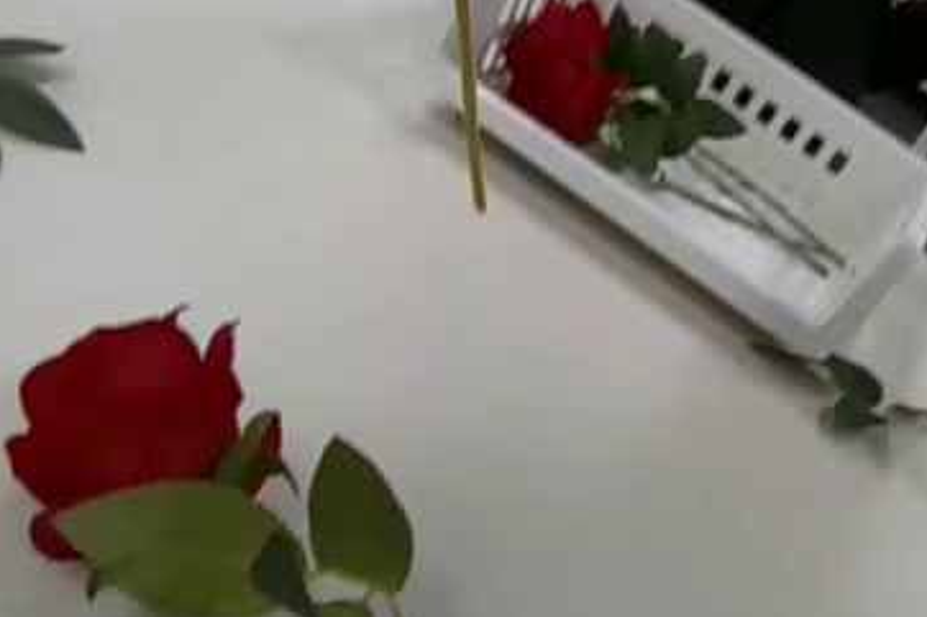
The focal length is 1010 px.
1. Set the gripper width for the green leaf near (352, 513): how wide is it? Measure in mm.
38 mm.
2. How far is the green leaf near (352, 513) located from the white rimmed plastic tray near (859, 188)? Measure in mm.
649 mm.
